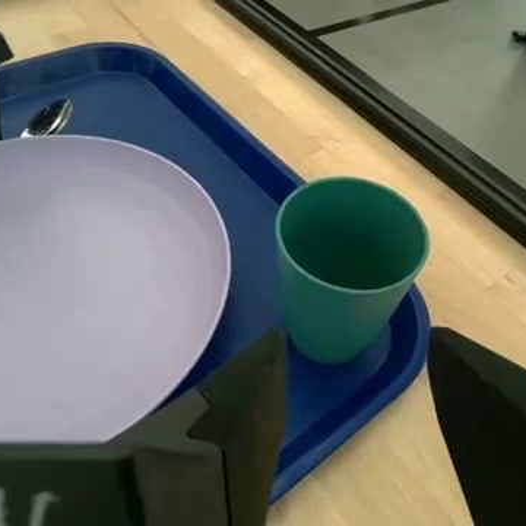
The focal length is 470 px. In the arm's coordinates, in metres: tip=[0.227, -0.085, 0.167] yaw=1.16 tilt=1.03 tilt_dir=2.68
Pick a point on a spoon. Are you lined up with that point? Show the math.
Spoon: pixel (47, 123)
Spot straight below the gripper: (303, 509)
Error right in the image ≈ -0.217 m
Error up in the image ≈ 0.278 m
Image right, in the arm's axes = (cos(yaw), sin(yaw)) = (cos(1.16), sin(1.16)) = (0.399, 0.917)
Image up, in the arm's axes = (-sin(yaw), cos(yaw)) = (-0.917, 0.399)
Move = error right × image right + error up × image up = -0.217 × (0.399, 0.917) + 0.278 × (-0.917, 0.399) = (-0.342, -0.088) m
Goal = tip + move = (0.227, -0.085) + (-0.342, -0.088) = (-0.115, -0.173) m
Distance to move = √((-0.342)² + (-0.088)²) = 0.353 m
Lined up (within 0.02 m)? 0.353 ≥ 0.02, so no
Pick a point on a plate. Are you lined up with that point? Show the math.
Plate: pixel (37, 250)
Spot straight below the gripper: (303, 509)
Error right in the image ≈ -0.187 m
Error up in the image ≈ 0.155 m
Image right, in the arm's axes = (cos(yaw), sin(yaw)) = (cos(1.16), sin(1.16)) = (0.399, 0.917)
Image up, in the arm's axes = (-sin(yaw), cos(yaw)) = (-0.917, 0.399)
Move = error right × image right + error up × image up = -0.187 × (0.399, 0.917) + 0.155 × (-0.917, 0.399) = (-0.217, -0.110) m
Goal = tip + move = (0.227, -0.085) + (-0.217, -0.110) = (0.010, -0.195) m
Distance to move = √((-0.217)² + (-0.110)²) = 0.243 m
Lined up (within 0.02 m)? 0.243 ≥ 0.02, so no
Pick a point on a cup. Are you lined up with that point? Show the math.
Cup: pixel (352, 234)
Spot straight below the gripper: (303, 509)
Error right in the image ≈ 0.023 m
Error up in the image ≈ 0.137 m
Image right, in the arm's axes = (cos(yaw), sin(yaw)) = (cos(1.16), sin(1.16)) = (0.399, 0.917)
Image up, in the arm's axes = (-sin(yaw), cos(yaw)) = (-0.917, 0.399)
Move = error right × image right + error up × image up = 0.023 × (0.399, 0.917) + 0.137 × (-0.917, 0.399) = (-0.116, 0.076) m
Goal = tip + move = (0.227, -0.085) + (-0.116, 0.076) = (0.111, -0.009) m
Distance to move = √((-0.116)² + 0.076²) = 0.139 m
Lined up (within 0.02 m)? 0.139 ≥ 0.02, so no
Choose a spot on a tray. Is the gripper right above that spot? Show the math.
Tray: pixel (140, 104)
Spot straight below the gripper: (303, 509)
Error right in the image ≈ -0.160 m
Error up in the image ≈ 0.346 m
Image right, in the arm's axes = (cos(yaw), sin(yaw)) = (cos(1.16), sin(1.16)) = (0.399, 0.917)
Image up, in the arm's axes = (-sin(yaw), cos(yaw)) = (-0.917, 0.399)
Move = error right × image right + error up × image up = -0.160 × (0.399, 0.917) + 0.346 × (-0.917, 0.399) = (-0.381, -0.009) m
Goal = tip + move = (0.227, -0.085) + (-0.381, -0.009) = (-0.154, -0.094) m
Distance to move = √((-0.381)² + (-0.009)²) = 0.381 m
Lined up (within 0.02 m)? 0.381 ≥ 0.02, so no
